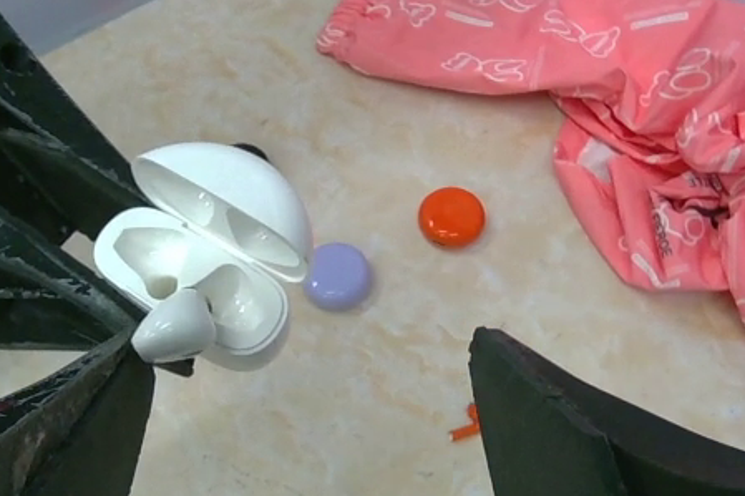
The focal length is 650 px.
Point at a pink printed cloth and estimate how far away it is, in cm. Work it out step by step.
Location: (710, 141)
Edge pixels: (589, 236), (740, 3)
Size in the image = sqrt((740 - 589)^2 + (236 - 3)^2) = 278 px
Physical size: about 19.6 cm
Distance from the camera = focal length * physical size / size in the image = 650 * 19.6 / 278 = 45.8 cm
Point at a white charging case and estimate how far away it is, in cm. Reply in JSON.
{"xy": [224, 236], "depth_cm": 14.5}
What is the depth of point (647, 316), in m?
0.447
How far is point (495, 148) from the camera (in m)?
0.530
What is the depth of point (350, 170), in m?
0.527
